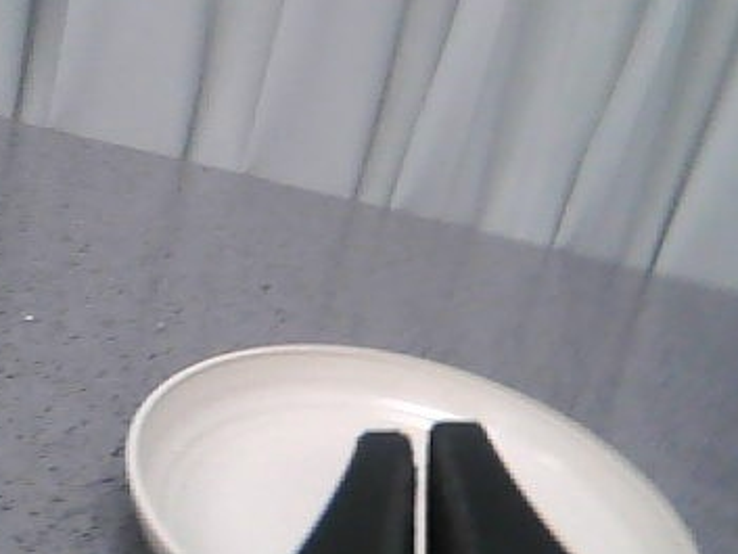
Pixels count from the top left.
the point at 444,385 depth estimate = 44 centimetres
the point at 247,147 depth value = 77 centimetres
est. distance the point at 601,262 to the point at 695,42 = 18 centimetres
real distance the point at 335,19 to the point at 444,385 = 37 centimetres
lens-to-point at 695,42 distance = 76 centimetres
